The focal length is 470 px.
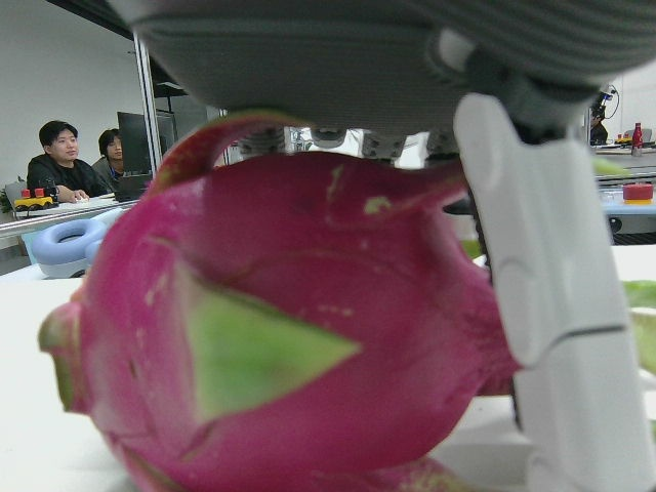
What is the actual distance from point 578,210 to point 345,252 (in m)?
0.042

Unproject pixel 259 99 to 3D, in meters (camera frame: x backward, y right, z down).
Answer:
(-0.092, -0.014, -0.028)

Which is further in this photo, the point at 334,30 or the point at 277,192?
the point at 277,192

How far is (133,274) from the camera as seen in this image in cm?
10.3

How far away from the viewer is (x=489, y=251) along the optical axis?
2.91 inches

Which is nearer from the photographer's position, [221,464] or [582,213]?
[582,213]

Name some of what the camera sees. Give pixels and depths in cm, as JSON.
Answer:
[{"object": "fruit", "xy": [309, 338], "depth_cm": 9.1}]

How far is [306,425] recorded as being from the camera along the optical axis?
3.79 inches

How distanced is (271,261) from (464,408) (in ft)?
0.177

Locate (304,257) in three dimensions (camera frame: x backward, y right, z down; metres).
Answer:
(-0.092, -0.005, 0.003)

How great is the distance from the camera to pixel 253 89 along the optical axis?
0.291 feet

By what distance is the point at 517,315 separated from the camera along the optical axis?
2.74 inches

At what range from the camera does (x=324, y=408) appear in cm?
9.5

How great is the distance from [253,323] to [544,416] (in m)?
0.052

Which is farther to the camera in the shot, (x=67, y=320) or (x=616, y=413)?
(x=67, y=320)

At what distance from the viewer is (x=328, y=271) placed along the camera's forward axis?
0.092 meters

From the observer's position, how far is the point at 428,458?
0.112 meters

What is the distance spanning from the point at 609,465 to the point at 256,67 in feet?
0.266
